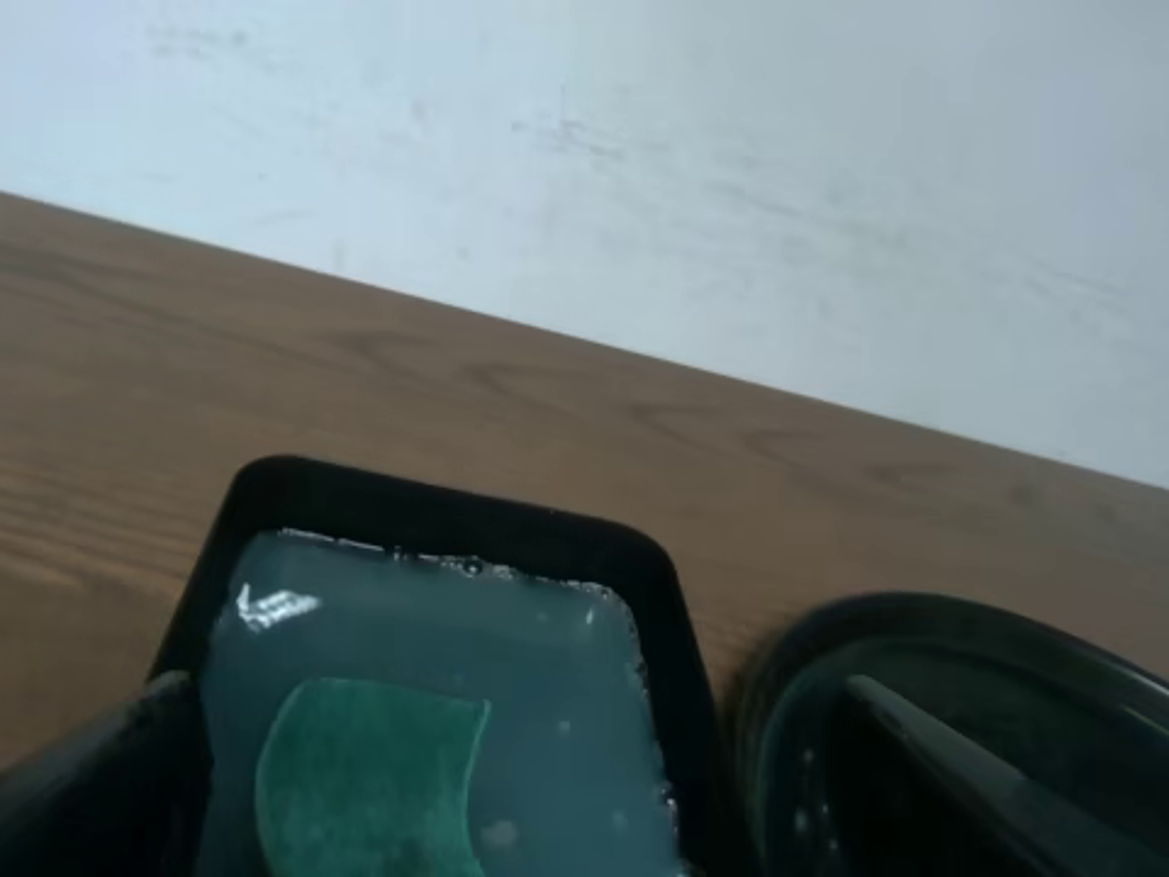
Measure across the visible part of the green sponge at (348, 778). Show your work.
Physical size ≈ 6.2 cm
Edge pixels: (256, 778), (468, 778)
Size in the image = 468 − 256 = 212 px
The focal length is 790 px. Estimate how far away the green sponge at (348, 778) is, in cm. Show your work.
Distance = focal length × physical size ÷ size in the image = 790 × 6.2 ÷ 212 = 23.1 cm
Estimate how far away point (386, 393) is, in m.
0.473
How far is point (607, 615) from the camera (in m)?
0.356
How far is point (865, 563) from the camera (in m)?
0.469
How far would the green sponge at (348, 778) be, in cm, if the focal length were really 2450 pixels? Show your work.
Distance = focal length × physical size ÷ size in the image = 2450 × 6.2 ÷ 212 = 71.7 cm
